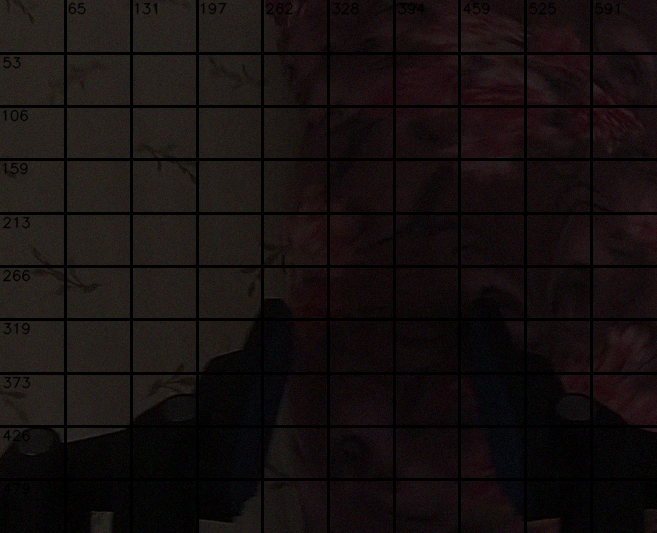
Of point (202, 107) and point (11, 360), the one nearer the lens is point (11, 360).
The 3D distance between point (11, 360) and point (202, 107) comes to 0.120 m.
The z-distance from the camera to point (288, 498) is 0.164 m.
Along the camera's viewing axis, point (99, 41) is 0.182 m out.
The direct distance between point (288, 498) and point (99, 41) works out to 0.191 m.
